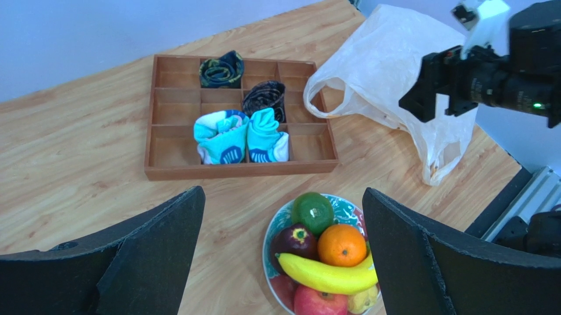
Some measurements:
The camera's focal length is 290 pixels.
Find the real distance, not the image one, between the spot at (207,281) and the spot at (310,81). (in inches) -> Around 16.5 inches.
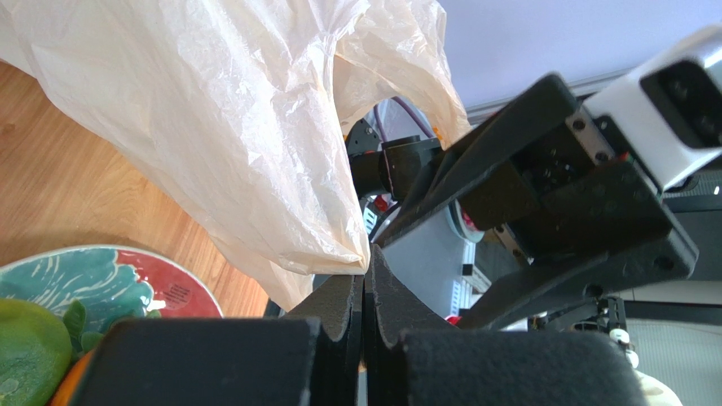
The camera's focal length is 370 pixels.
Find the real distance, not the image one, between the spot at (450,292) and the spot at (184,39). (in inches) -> Around 31.5 inches.
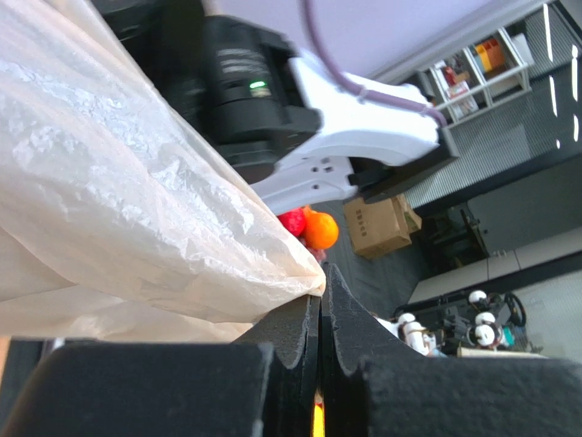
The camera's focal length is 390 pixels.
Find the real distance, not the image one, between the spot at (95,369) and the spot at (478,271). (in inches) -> Around 177.5 inches.
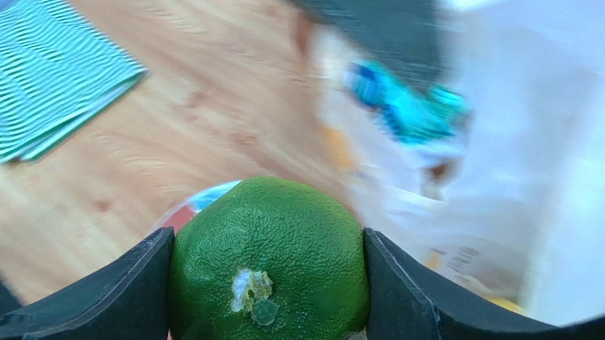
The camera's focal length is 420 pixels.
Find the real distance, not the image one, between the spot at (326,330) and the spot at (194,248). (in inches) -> Around 1.8 inches.
